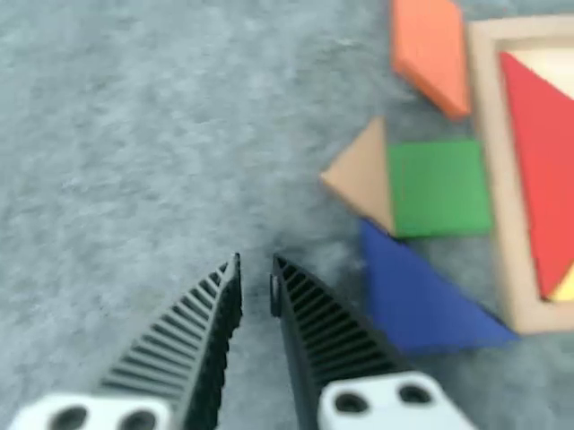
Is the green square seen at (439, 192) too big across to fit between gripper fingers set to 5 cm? No.
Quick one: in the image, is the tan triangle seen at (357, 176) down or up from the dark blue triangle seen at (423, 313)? up
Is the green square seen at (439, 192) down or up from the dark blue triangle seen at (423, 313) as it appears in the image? up
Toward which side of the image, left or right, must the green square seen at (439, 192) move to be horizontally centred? left
